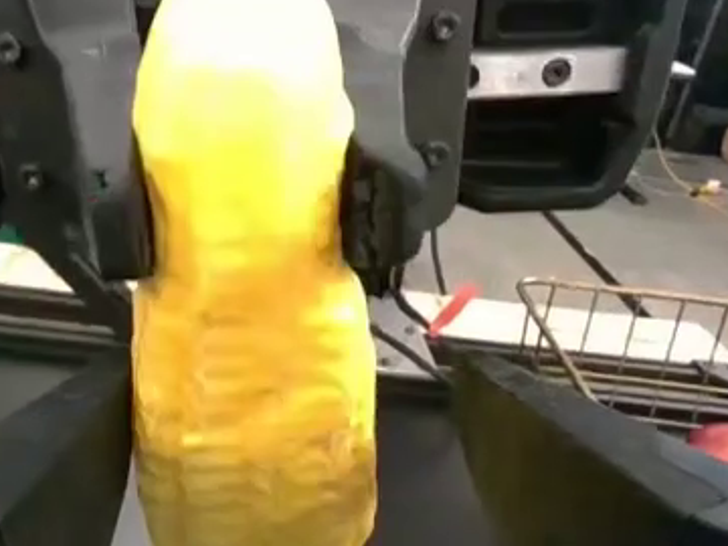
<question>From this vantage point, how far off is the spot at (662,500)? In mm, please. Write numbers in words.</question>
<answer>sixty-seven millimetres</answer>
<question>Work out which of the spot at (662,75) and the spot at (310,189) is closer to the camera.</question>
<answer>the spot at (310,189)</answer>
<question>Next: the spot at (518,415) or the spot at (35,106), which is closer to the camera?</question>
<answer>the spot at (518,415)</answer>
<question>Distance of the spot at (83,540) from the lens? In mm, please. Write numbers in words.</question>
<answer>seventy-six millimetres</answer>
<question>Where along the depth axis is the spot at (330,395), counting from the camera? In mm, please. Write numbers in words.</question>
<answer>eighty-seven millimetres</answer>
